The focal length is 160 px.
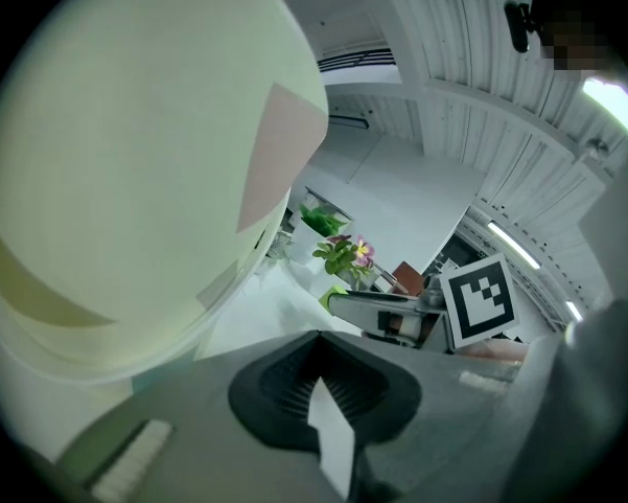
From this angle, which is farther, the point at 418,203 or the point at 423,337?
the point at 418,203

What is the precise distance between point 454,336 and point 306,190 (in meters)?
3.298

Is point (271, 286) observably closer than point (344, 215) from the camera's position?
Yes

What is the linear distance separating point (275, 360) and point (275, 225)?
6.7 cm

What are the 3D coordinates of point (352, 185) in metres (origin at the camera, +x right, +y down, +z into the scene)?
(0.673, -1.154, 2.596)

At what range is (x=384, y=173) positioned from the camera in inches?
91.34

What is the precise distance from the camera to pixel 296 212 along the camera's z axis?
2636 mm

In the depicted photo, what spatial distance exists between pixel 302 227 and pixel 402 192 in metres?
2.411

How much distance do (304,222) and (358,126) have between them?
9.228 ft

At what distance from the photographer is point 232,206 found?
0.130ft

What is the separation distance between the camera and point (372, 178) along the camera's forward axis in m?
2.420

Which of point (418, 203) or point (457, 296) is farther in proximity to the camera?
point (418, 203)

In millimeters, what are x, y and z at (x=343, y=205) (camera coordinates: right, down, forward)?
(508, -803, 2661)

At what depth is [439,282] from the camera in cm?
14.6

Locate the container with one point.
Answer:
[138, 173]

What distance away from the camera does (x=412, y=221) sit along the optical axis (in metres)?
2.061

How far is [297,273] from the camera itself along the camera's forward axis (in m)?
0.350

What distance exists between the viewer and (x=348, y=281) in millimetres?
294
